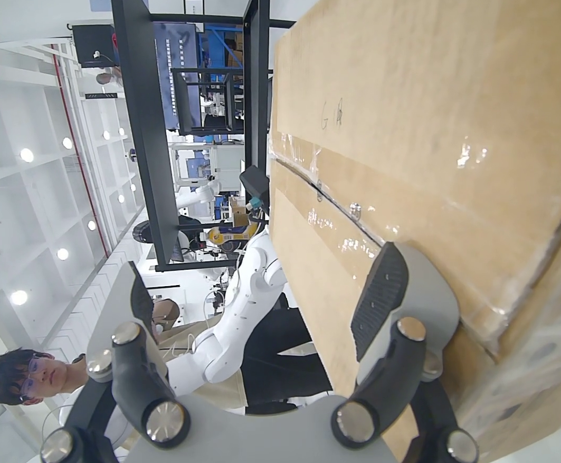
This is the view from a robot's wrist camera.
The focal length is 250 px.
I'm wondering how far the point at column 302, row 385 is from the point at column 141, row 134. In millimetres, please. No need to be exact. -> I get 936mm.
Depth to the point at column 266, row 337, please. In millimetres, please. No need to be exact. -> I'd estimate 933mm.
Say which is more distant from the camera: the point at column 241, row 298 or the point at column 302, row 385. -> The point at column 302, row 385 is farther.
